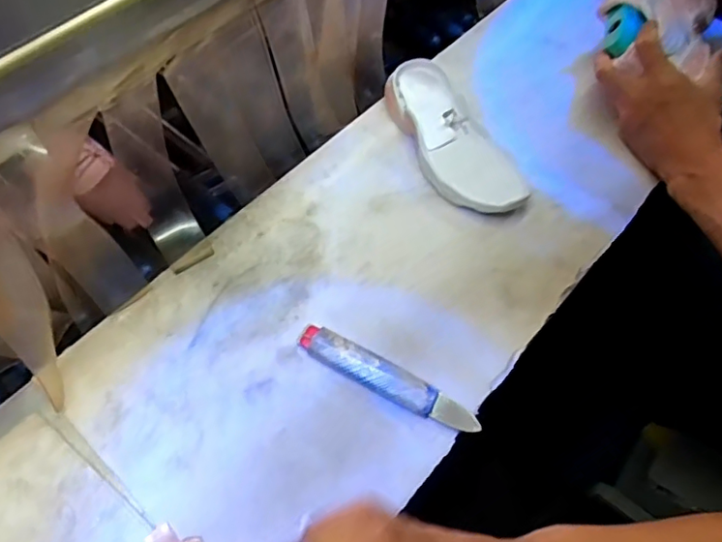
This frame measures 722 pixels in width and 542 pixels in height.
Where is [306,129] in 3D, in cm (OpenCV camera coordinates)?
(-5.8, -15.1, 61.2)

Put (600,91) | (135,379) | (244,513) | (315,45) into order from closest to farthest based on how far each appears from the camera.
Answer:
(244,513), (135,379), (315,45), (600,91)

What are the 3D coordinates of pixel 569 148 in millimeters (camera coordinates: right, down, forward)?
(228, -134, 630)

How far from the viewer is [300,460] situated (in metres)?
0.448

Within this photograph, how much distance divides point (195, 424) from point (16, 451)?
141 mm

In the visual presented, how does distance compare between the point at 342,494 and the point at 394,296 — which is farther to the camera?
the point at 394,296

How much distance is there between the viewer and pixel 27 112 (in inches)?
14.08

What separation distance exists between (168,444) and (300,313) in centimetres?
15.2

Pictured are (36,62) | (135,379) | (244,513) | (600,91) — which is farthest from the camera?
(600,91)

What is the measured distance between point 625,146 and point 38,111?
545 mm

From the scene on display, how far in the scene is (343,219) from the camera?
568 millimetres

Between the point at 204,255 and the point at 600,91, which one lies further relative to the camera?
the point at 600,91

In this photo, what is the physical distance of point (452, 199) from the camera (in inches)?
22.33

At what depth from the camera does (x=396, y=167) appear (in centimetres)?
59.8

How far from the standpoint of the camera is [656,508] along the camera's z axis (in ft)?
3.218

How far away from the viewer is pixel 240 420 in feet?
1.528

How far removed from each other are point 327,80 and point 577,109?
0.915 feet

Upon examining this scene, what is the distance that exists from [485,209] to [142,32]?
0.329 metres

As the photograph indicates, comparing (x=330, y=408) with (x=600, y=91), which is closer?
(x=330, y=408)

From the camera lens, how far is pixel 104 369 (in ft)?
1.598

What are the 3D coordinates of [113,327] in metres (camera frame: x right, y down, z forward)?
(-0.218, 0.050, 0.506)

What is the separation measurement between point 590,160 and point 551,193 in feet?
0.181

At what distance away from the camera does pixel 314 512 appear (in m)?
0.432
